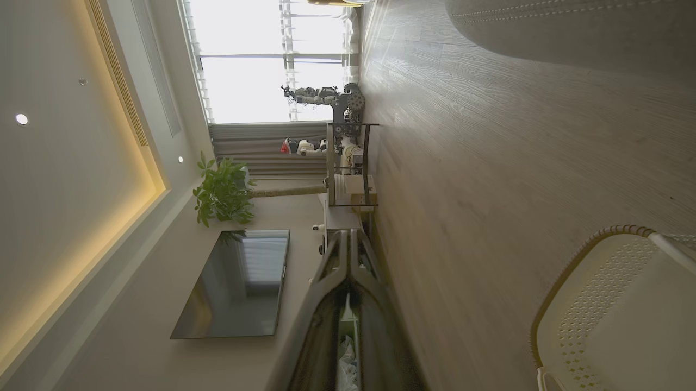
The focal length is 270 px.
the point at (229, 220) depth value - 3.13 m
the point at (257, 363) range from camera - 1.78 m
measured distance the point at (250, 49) to the point at (229, 220) - 2.12 m
the point at (334, 63) distance from lens - 3.39 m
distance from camera to the point at (250, 49) - 3.32 m
